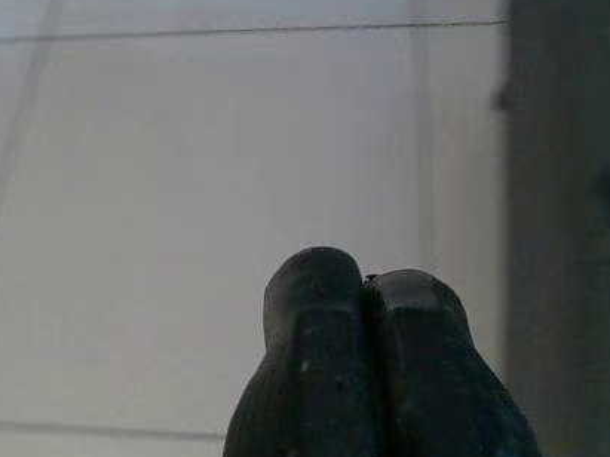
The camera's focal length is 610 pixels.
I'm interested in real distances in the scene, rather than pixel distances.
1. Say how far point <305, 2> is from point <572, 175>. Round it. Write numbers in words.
sixty-five centimetres
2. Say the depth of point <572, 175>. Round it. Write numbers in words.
thirty-four centimetres
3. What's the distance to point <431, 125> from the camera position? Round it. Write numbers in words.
eighty centimetres
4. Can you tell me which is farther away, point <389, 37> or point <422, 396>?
point <389, 37>
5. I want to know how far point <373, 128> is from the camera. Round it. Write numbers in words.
eighty-one centimetres
